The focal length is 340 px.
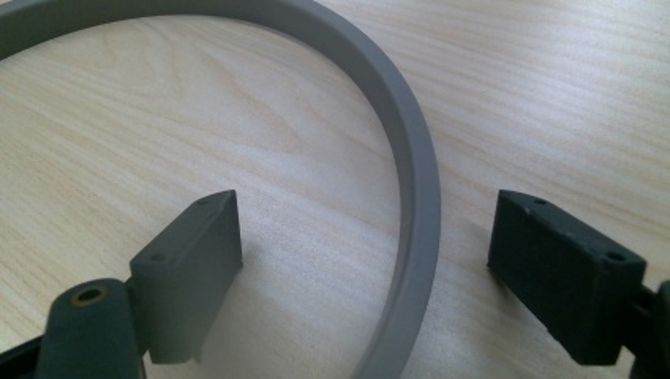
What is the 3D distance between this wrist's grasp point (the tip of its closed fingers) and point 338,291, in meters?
0.028

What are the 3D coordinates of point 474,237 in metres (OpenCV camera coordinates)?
(0.044, 0.015, 0.107)

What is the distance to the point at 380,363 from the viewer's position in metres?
0.069

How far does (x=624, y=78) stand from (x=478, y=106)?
6.5 centimetres

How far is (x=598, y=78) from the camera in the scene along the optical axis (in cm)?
14.0

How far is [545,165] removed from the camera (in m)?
0.120

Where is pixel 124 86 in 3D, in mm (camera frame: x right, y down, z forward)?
(-87, -43, 141)

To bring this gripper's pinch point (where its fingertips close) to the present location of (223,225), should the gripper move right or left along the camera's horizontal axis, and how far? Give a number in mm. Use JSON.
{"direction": "left", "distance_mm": 35}

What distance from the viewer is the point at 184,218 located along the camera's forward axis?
0.075m

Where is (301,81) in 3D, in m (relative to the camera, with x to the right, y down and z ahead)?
(-0.014, -0.044, 0.141)

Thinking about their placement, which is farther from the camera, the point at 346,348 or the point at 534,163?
the point at 534,163

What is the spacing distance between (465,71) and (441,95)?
1.8cm

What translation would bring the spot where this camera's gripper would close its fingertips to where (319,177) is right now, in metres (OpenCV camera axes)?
(-0.014, -0.010, 0.006)

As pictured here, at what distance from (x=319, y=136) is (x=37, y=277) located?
0.099m

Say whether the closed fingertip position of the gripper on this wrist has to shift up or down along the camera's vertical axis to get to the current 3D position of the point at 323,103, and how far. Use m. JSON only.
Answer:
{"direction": "up", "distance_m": 0.040}

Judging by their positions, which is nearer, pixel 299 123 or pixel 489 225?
pixel 489 225

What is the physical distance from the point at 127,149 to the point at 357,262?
0.306 feet

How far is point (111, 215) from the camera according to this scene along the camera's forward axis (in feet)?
0.368

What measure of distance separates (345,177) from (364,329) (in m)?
0.049

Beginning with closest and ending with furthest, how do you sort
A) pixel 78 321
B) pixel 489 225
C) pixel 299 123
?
pixel 78 321, pixel 489 225, pixel 299 123

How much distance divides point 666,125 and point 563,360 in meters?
0.101

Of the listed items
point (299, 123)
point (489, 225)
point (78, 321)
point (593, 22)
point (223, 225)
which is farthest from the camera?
point (593, 22)

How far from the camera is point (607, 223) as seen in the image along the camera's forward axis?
0.109m

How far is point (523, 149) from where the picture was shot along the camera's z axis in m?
0.123

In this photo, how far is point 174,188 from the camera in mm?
117

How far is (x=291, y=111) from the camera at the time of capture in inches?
5.24

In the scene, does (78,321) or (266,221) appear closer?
(78,321)
